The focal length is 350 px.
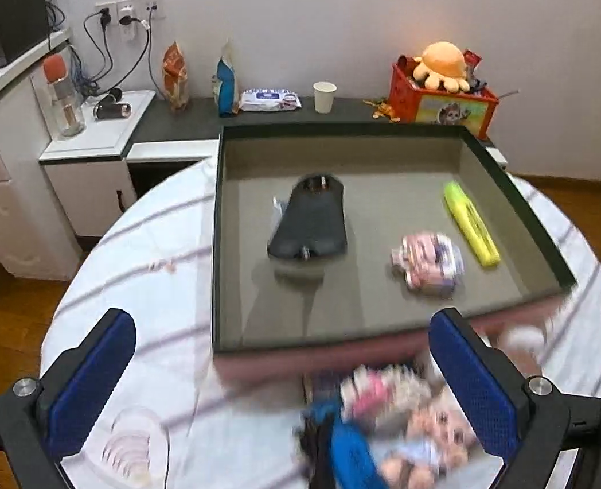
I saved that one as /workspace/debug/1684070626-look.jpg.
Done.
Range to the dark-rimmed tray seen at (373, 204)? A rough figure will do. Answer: Somewhere near 0.35 m.
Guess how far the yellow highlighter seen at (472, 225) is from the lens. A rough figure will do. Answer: The yellow highlighter seen at (472, 225) sits about 0.32 m away.
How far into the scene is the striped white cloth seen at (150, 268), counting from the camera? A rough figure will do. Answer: The camera is 0.28 m from the striped white cloth seen at (150, 268).
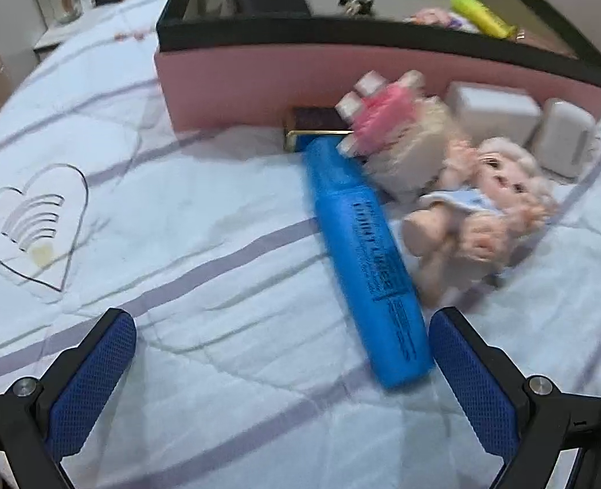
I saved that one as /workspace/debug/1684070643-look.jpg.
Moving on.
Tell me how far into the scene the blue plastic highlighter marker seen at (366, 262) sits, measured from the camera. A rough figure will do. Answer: Around 0.12 m.
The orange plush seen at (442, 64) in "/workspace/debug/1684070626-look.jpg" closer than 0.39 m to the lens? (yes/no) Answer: no
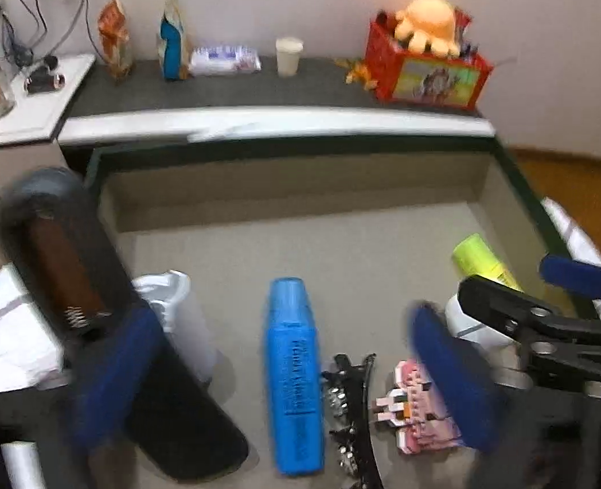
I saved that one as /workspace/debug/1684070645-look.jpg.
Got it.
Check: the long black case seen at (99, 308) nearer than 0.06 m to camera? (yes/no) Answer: no
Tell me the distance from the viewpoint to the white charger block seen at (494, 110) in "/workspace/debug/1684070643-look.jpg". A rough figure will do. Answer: 0.14 m, roughly.
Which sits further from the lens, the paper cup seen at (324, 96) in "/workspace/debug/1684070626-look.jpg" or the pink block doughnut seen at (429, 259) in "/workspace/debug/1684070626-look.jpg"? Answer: I think the paper cup.
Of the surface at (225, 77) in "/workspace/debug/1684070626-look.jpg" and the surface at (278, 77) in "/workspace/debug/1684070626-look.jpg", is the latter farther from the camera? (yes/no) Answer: yes
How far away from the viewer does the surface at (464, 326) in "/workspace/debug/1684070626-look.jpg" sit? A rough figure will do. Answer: Roughly 0.10 m from the viewpoint.
